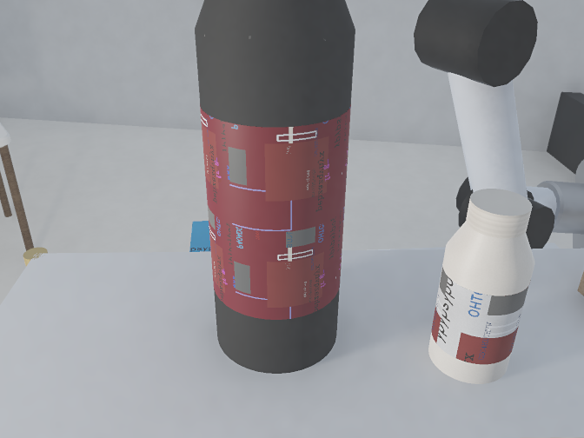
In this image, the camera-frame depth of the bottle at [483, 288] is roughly 28.8 cm.
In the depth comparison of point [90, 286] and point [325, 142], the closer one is point [325, 142].
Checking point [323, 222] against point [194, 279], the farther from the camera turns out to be point [194, 279].
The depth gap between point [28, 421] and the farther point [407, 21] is 239.1 cm.
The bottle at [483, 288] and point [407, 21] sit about 262.7 cm from each other.
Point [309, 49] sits 23.7 cm from the camera.
